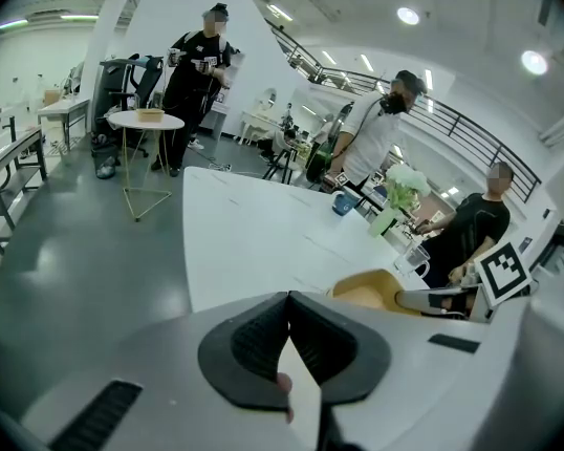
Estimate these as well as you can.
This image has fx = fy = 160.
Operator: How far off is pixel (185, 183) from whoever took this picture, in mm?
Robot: Approx. 296 mm
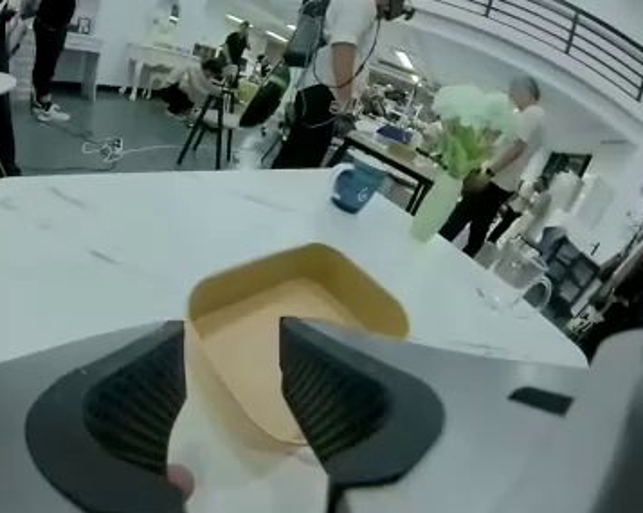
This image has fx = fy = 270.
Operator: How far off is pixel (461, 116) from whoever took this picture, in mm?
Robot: Approx. 365 mm
